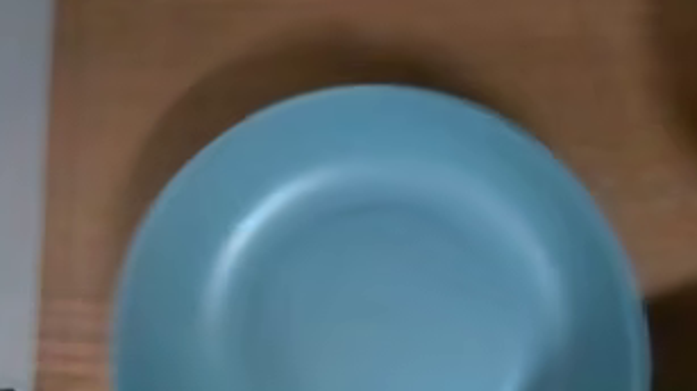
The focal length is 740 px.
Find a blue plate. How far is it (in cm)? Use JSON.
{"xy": [382, 333], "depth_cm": 32.2}
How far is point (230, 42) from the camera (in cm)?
35.1
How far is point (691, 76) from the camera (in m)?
0.32
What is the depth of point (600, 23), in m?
0.33
